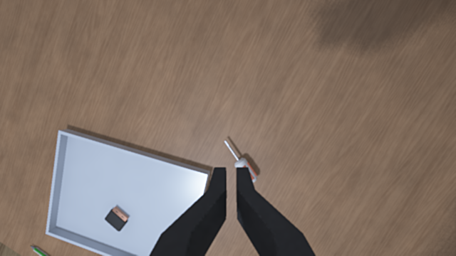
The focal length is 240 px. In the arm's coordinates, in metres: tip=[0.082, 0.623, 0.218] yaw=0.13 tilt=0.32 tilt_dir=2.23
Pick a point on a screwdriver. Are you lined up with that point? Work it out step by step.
Screwdriver: at (243, 163)
Spot straight below the gripper: (255, 130)
Gap right in the picture ≈ -0.017 m
Gap up in the picture ≈ -0.049 m
Picture right, in the arm's axes = (cos(yaw), sin(yaw)) = (cos(0.13), sin(0.13)) = (0.992, 0.130)
Picture up, in the arm's axes = (-sin(yaw), cos(yaw)) = (-0.130, 0.992)
Move = gap right × picture right + gap up × picture up = -0.017 × (0.992, 0.130) + (-0.049) × (-0.130, 0.992) = (-0.010, -0.051) m
Target = tip + move = (0.082, 0.623) + (-0.010, -0.051) = (0.072, 0.572) m
Distance to move = √((-0.010)² + (-0.051)²) = 0.052 m
Lined up (within 0.02 m)? 0.052 ≥ 0.02, so no
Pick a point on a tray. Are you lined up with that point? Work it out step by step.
Tray: at (120, 185)
Spot straight below the gripper: (255, 130)
Gap right in the picture ≈ -0.239 m
Gap up in the picture ≈ -0.104 m
Picture right, in the arm's axes = (cos(yaw), sin(yaw)) = (cos(0.13), sin(0.13)) = (0.992, 0.130)
Picture up, in the arm's axes = (-sin(yaw), cos(yaw)) = (-0.130, 0.992)
Move = gap right × picture right + gap up × picture up = -0.239 × (0.992, 0.130) + (-0.104) × (-0.130, 0.992) = (-0.224, -0.134) m
Target = tip + move = (0.082, 0.623) + (-0.224, -0.134) = (-0.142, 0.489) m
Distance to move = √((-0.224)² + (-0.134)²) = 0.261 m
Lined up (within 0.02 m)? 0.261 ≥ 0.02, so no
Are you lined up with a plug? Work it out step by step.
Plug: at (117, 218)
Spot straight below the gripper: (255, 130)
Gap right in the picture ≈ -0.245 m
Gap up in the picture ≈ -0.163 m
Picture right, in the arm's axes = (cos(yaw), sin(yaw)) = (cos(0.13), sin(0.13)) = (0.992, 0.130)
Picture up, in the arm's axes = (-sin(yaw), cos(yaw)) = (-0.130, 0.992)
Move = gap right × picture right + gap up × picture up = -0.245 × (0.992, 0.130) + (-0.163) × (-0.130, 0.992) = (-0.222, -0.194) m
Target = tip + move = (0.082, 0.623) + (-0.222, -0.194) = (-0.140, 0.429) m
Distance to move = √((-0.222)² + (-0.194)²) = 0.295 m
Lined up (within 0.02 m)? 0.295 ≥ 0.02, so no
